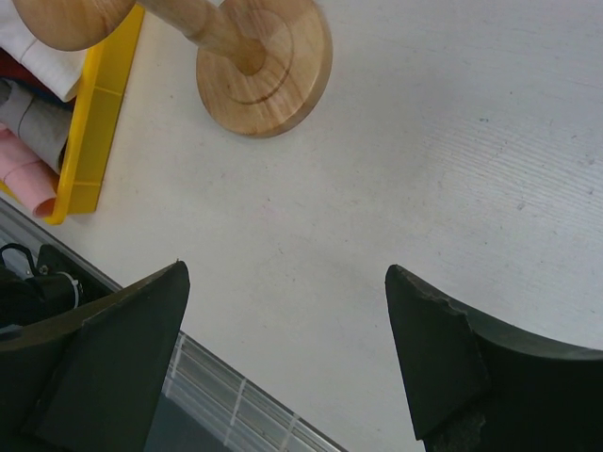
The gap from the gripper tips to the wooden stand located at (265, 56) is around 28.2 centimeters.
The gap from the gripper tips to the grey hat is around 43.5 centimeters.
